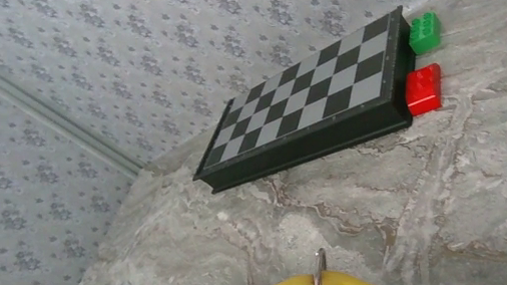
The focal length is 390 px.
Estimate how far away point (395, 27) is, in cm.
48.3
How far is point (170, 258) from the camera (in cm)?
59.2
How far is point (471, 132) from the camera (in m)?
0.361
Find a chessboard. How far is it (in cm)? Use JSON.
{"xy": [339, 99], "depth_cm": 46.8}
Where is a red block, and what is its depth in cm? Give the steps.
Position in the image: (422, 85)
Edges: (406, 89), (440, 89)
Span in pixels = 440 − 406 = 34 px
Actual span ≈ 3.6 cm
Depth = focal length × actual span / span in pixels = 390 × 3.6 / 34 = 41.3 cm
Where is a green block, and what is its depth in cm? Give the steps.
Position in the image: (426, 27)
Edges: (410, 33), (439, 33)
Span in pixels = 439 − 410 = 29 px
Actual span ≈ 3.5 cm
Depth = focal length × actual span / span in pixels = 390 × 3.5 / 29 = 47.1 cm
